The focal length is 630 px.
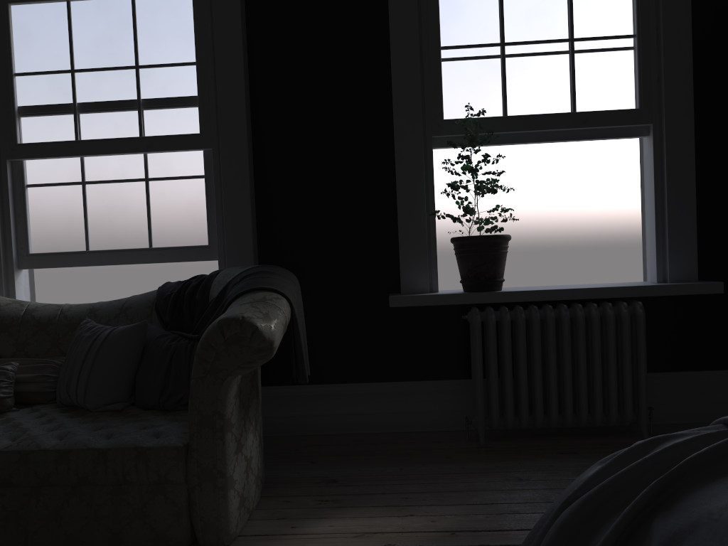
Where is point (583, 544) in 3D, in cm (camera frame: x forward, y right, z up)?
(152, 53, -62)

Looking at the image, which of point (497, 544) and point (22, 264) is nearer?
point (497, 544)

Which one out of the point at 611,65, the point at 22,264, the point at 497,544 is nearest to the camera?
the point at 497,544

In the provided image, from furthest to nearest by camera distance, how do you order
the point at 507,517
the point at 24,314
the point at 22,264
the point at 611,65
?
the point at 22,264 → the point at 611,65 → the point at 24,314 → the point at 507,517

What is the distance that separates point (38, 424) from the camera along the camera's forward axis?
9.68 ft

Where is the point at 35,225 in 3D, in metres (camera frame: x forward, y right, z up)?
(4.21, -2.19, 0.40)

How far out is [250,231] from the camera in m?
4.03

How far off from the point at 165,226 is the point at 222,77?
1031 mm

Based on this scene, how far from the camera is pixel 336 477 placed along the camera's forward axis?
3.32 meters

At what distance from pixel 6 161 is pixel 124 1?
129 centimetres

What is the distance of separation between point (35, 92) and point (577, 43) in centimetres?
349

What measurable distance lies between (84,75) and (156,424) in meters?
2.54

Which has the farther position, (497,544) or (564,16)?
(564,16)

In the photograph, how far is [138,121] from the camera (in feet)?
13.4

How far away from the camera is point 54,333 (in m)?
3.57

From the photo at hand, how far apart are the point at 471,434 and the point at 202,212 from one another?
2.26 meters

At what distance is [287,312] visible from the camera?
276 centimetres

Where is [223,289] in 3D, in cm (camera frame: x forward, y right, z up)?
(319, -71, -2)

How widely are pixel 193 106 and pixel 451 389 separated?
2.48m

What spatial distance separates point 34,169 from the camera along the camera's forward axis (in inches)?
165

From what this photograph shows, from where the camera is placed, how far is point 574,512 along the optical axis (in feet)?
5.08

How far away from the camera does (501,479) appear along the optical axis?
10.4 feet

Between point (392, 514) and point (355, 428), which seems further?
point (355, 428)
